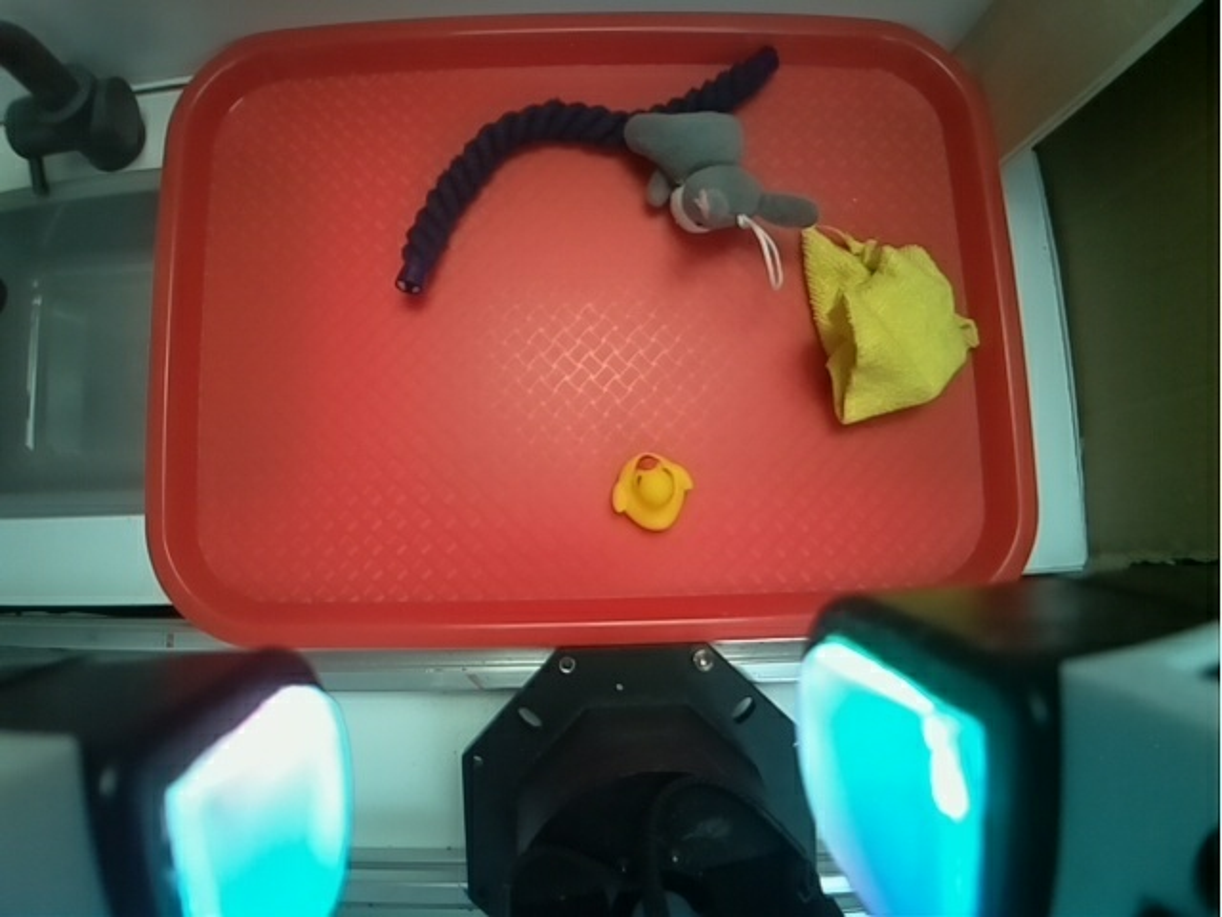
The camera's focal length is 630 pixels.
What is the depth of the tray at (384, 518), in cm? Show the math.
Physical size ~ 39.7 cm
Opposite edges: (152, 338), (1017, 324)
Size in the image = sqrt((1017 - 152)**2 + (338 - 324)**2) = 865 px
Distance from the camera = focal length * physical size / size in the image = 630 * 39.7 / 865 = 28.9 cm
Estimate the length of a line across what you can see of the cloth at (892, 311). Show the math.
Physical size ~ 6.7 cm
Opposite edges: (815, 329), (953, 298)
Size in the image = sqrt((953 - 815)**2 + (329 - 298)**2) = 141 px
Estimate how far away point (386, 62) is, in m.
0.296
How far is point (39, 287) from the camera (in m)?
0.300
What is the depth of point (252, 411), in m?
0.286
